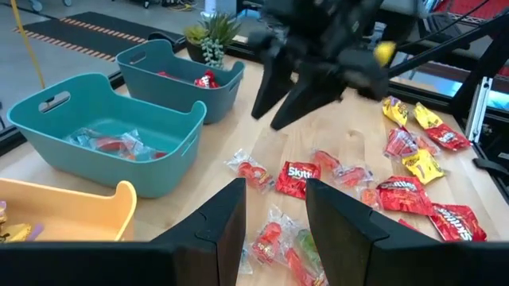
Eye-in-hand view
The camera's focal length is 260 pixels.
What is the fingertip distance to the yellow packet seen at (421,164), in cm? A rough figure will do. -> 42 centimeters.
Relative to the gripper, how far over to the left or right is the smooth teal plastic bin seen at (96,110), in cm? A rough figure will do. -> Roughly 26 centimeters left for the smooth teal plastic bin seen at (96,110).
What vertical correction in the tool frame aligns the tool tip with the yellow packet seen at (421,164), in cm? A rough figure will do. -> The gripper's vertical error to the yellow packet seen at (421,164), expressed in its own frame, is 12 centimeters down.
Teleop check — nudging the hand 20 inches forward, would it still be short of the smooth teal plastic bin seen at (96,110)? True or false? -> False
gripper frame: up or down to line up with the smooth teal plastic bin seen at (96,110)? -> In the end effector's frame, pointing straight at the smooth teal plastic bin seen at (96,110) requires the gripper to move down.
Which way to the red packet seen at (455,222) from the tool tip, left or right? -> The red packet seen at (455,222)? right.
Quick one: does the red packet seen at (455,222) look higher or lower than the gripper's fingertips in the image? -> In the image, the red packet seen at (455,222) appears lower than the gripper's fingertips.
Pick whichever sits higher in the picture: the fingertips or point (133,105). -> Point (133,105) is higher in the picture.
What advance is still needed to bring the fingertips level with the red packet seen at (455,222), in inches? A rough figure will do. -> The red packet seen at (455,222): 8 inches.
